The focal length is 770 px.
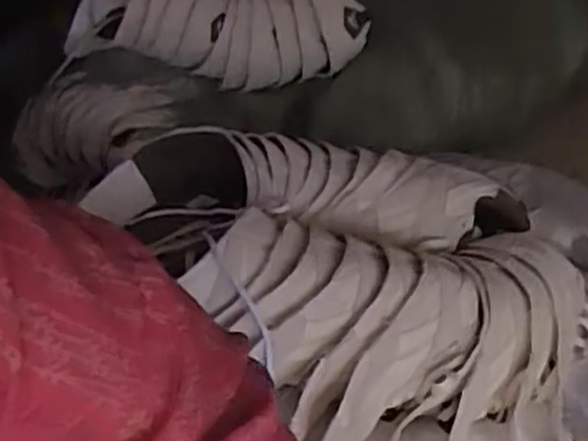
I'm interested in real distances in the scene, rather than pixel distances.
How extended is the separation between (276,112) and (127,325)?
0.79 metres

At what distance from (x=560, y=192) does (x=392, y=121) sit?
24.5cm

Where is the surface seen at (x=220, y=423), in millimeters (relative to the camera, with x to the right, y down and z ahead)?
(-25, 69, 259)

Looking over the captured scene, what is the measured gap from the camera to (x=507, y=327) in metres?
0.62

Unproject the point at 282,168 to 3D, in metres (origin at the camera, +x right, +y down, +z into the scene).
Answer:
(-0.012, -0.047, 0.715)

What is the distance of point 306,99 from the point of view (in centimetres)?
102.7

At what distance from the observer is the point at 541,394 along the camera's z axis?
2.206 feet

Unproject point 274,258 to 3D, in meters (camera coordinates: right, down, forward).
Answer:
(-0.016, 0.029, 0.594)

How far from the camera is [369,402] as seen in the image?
1.914 ft

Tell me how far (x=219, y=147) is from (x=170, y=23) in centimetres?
28.7

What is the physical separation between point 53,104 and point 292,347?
0.60 metres

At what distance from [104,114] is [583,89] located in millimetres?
752

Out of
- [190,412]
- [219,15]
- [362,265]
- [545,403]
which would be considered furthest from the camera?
[219,15]

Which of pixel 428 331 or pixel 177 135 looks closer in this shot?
pixel 428 331

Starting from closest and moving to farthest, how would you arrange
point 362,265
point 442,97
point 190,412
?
point 190,412, point 362,265, point 442,97

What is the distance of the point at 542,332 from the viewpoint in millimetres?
615

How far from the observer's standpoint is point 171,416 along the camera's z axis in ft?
0.84

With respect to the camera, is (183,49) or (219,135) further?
(183,49)

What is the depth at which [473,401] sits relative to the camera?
2.019ft

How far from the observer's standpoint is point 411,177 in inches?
28.13

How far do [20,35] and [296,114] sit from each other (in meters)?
0.55

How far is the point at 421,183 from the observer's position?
71.1 centimetres

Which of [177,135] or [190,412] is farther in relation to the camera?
[177,135]
